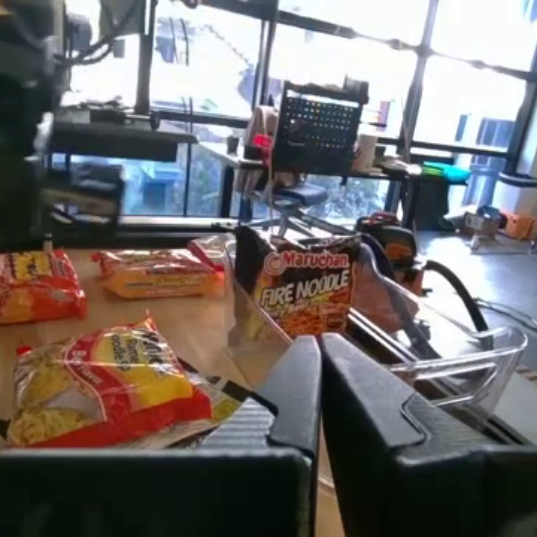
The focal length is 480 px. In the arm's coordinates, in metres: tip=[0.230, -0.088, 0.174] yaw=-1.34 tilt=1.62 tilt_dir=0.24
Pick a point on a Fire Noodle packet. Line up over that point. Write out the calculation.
Fire Noodle packet: at (306, 291)
Going straight down, the gripper lands: below the image
Offset right in the image ≈ 0.032 m
Offset up in the image ≈ 0.369 m
Image right, in the arm's axes = (cos(yaw), sin(yaw)) = (cos(-1.34), sin(-1.34)) = (0.229, -0.973)
Image up, in the arm's axes = (-sin(yaw), cos(yaw)) = (0.973, 0.229)
Move = offset right × image right + offset up × image up = 0.032 × (0.229, -0.973) + 0.369 × (0.973, 0.229) = (0.366, 0.053) m
Goal = tip + move = (0.230, -0.088) + (0.366, 0.053) = (0.596, -0.035) m
Length of the move = √(0.366² + 0.053²) = 0.370 m
Lined up before the move (within 0.02 m)? 0.370 ≥ 0.02, so no
